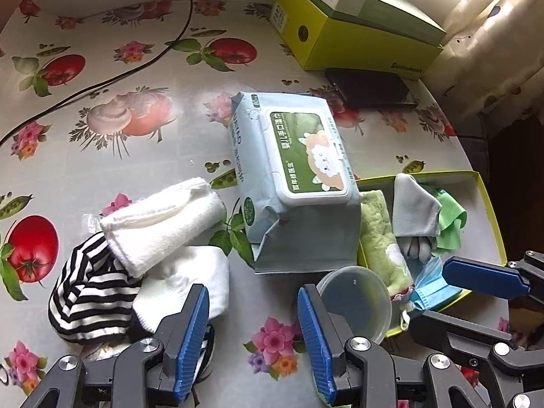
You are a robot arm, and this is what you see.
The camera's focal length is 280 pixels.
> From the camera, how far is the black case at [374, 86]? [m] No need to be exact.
It's roughly 0.36 meters from the lens.
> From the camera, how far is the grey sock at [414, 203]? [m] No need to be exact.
It's roughly 0.24 meters from the lens.
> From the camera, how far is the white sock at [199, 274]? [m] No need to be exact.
It's roughly 0.20 meters from the lens.
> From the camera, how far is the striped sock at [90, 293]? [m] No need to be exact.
It's roughly 0.17 meters from the lens.
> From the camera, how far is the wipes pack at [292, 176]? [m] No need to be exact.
It's roughly 0.20 meters from the lens.
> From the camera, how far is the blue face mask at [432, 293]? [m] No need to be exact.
It's roughly 0.23 meters from the lens.
